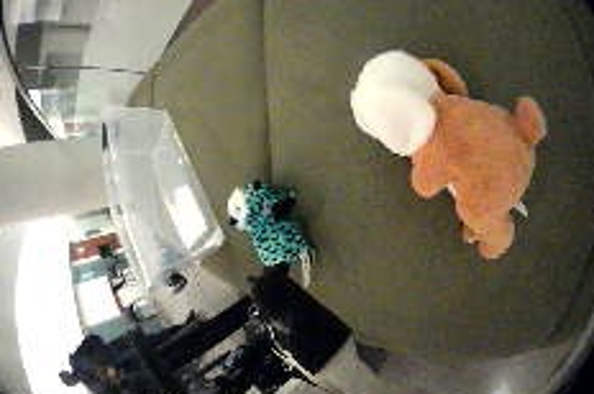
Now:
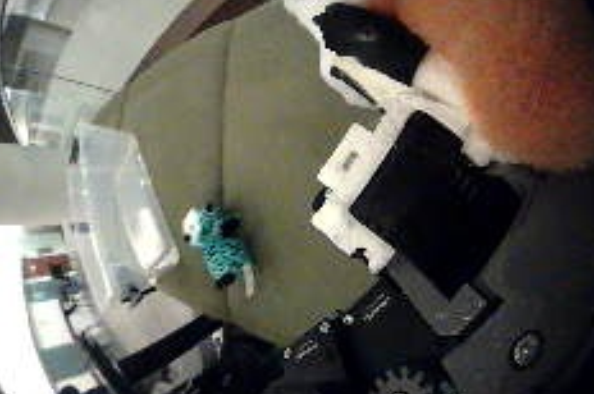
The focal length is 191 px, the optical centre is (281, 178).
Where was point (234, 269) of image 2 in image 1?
[289, 258]
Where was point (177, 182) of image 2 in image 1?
[219, 159]
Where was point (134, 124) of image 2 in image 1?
[167, 101]
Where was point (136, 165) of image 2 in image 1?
[173, 143]
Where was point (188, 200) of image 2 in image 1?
[231, 179]
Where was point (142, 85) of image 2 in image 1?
[171, 59]
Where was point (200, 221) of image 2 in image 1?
[248, 202]
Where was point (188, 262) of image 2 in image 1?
[234, 243]
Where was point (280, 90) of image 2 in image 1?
[335, 41]
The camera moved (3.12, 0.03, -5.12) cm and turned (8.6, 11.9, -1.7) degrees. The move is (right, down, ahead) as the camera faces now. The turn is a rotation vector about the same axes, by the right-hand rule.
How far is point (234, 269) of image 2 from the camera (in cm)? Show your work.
Same point in image 1: (289, 258)
Lens distortion: too large to triangulate
Estimated depth ≈ 26.4 cm
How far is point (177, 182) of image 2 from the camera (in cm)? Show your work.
Same point in image 1: (219, 159)
Lens distortion: too large to triangulate
Estimated depth ≈ 40.7 cm
